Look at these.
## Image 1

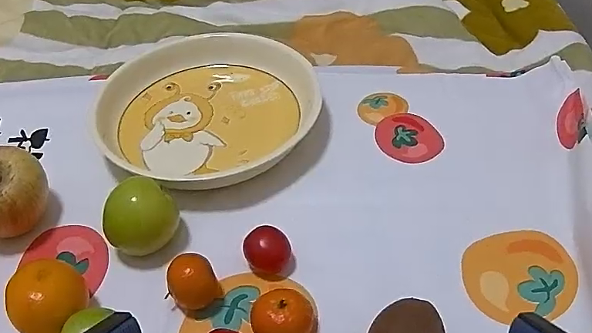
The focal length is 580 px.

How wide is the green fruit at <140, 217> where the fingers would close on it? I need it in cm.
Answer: My estimate is 5 centimeters.
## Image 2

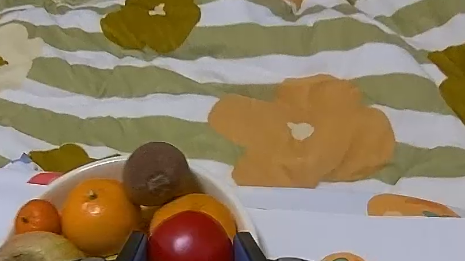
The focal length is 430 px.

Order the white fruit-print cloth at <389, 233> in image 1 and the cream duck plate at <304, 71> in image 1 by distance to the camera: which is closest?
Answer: The white fruit-print cloth sits closer.
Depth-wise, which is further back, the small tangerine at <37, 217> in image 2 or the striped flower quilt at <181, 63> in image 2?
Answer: The striped flower quilt is deeper.
